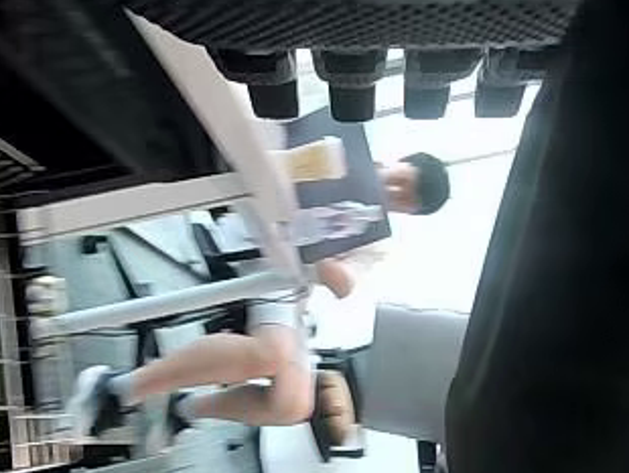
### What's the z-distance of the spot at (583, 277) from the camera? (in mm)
50

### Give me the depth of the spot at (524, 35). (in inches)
2.7

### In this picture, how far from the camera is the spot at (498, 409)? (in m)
0.057

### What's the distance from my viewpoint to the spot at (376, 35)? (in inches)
3.0

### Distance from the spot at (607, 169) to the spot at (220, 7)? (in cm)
4.6

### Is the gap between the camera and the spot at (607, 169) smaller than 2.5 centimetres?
no

